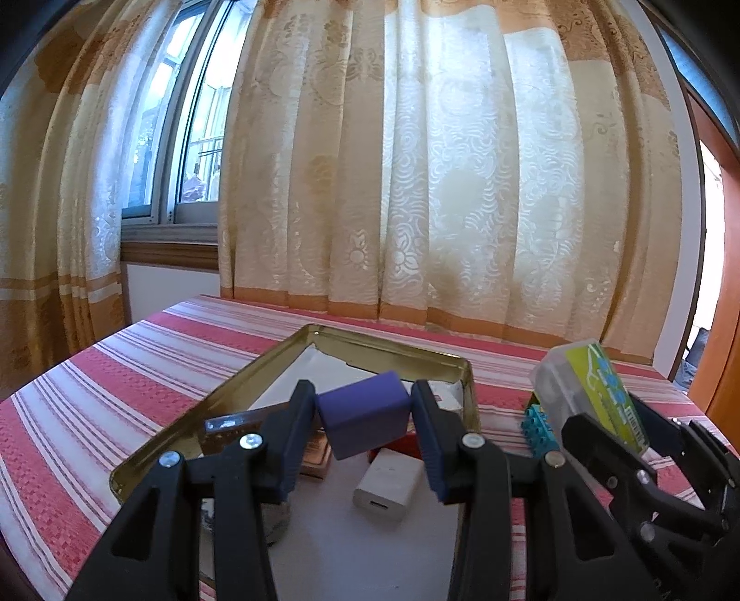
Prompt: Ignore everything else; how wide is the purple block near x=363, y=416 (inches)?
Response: 1.4 inches

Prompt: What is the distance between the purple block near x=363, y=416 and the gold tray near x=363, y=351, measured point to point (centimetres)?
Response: 23.1 centimetres

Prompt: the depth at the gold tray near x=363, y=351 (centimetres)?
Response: 33.9 centimetres

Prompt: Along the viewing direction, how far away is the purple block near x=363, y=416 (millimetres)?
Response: 108 millimetres

